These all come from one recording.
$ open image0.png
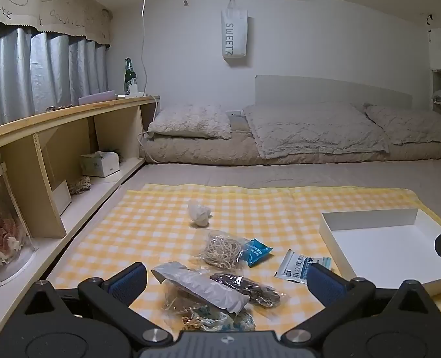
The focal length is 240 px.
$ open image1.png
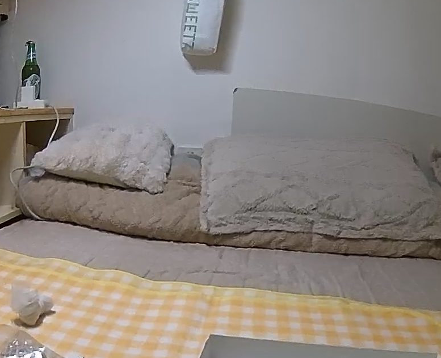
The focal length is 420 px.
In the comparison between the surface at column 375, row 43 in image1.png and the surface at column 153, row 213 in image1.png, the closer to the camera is the surface at column 153, row 213 in image1.png.
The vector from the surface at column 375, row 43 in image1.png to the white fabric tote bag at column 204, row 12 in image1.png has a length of fifty-nine centimetres.
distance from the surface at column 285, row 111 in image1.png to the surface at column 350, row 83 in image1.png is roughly twenty-five centimetres
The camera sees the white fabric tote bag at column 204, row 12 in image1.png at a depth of one hundred thirty centimetres.
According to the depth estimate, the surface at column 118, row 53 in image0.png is one hundred twenty-seven centimetres from the camera.
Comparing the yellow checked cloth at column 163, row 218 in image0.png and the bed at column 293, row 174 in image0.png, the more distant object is the bed.
